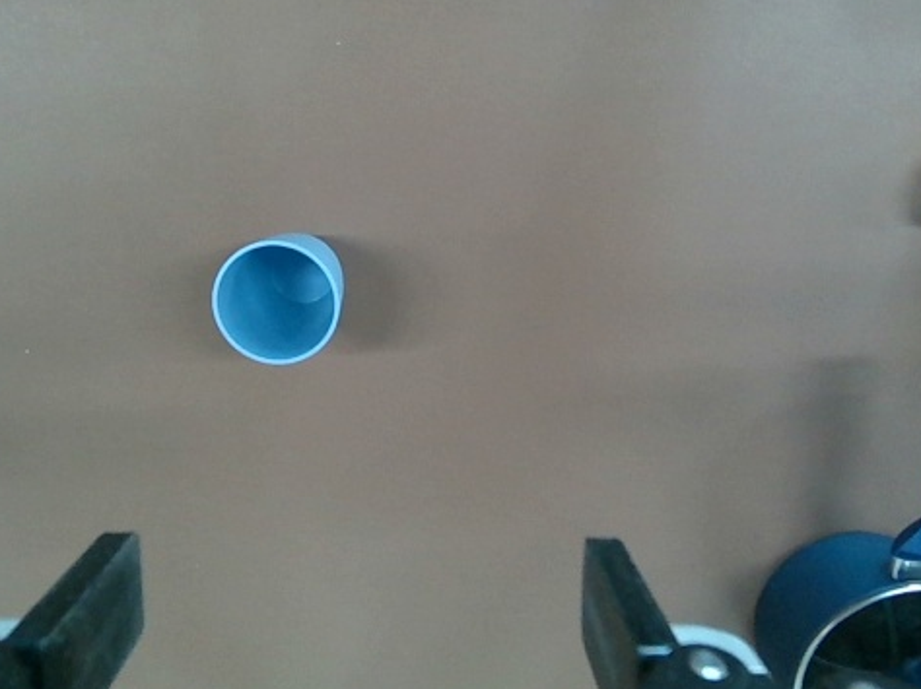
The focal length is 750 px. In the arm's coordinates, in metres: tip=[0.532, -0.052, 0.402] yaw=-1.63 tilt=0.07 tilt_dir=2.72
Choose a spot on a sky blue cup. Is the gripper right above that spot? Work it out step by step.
Sky blue cup: pixel (278, 297)
Spot straight below the gripper: (411, 267)
Offset right in the picture ~ -0.099 m
Offset up in the picture ~ -0.022 m
Picture right, in the arm's axes = (cos(yaw), sin(yaw)) = (cos(-1.63), sin(-1.63)) = (-0.059, -0.998)
Picture up, in the arm's axes = (-sin(yaw), cos(yaw)) = (0.998, -0.059)
Move = offset right * picture right + offset up * picture up = -0.099 * (-0.059, -0.998) + (-0.022) * (0.998, -0.059) = (-0.016, 0.100) m
Goal = tip + move = (0.532, -0.052) + (-0.016, 0.100) = (0.516, 0.048) m
Distance to move = sqrt((-0.016)**2 + 0.100**2) = 0.101 m
Lined up (within 0.02 m)? 0.101 >= 0.02, so no
